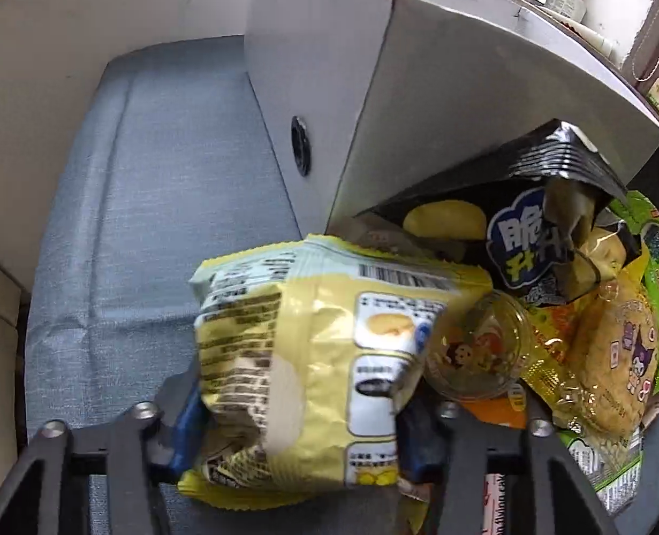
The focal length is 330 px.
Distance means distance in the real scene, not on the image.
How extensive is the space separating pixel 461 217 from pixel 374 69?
0.165 feet

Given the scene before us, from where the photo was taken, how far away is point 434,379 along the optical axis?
11.9 centimetres

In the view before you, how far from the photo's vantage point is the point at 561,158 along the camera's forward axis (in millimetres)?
70

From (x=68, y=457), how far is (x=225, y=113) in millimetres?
214

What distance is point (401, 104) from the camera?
76 millimetres

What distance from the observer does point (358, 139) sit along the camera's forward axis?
0.09m

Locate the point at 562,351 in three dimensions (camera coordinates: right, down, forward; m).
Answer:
(0.115, 0.041, 0.127)

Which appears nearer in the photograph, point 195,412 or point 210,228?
point 195,412

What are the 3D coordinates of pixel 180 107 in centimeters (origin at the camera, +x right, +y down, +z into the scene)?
(-10.4, -11.5, 19.8)

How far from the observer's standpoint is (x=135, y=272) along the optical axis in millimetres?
132

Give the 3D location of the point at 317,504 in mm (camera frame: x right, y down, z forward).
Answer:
(-2, 89, 101)

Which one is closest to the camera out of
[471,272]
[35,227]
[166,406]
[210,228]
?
[166,406]

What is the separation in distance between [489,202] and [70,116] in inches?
16.83

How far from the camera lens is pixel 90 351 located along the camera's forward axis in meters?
0.11

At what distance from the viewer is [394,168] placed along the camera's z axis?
0.10 meters

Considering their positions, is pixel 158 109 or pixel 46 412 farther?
pixel 158 109

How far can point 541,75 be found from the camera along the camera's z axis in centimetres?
7.4

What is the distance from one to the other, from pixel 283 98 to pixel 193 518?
187 mm

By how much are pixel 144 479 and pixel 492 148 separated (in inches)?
5.38

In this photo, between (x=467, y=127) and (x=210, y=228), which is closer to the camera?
(x=467, y=127)

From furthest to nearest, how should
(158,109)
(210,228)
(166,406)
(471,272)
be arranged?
(158,109) → (210,228) → (471,272) → (166,406)

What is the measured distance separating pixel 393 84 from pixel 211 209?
11.7cm

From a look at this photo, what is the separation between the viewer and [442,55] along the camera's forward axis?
0.211ft
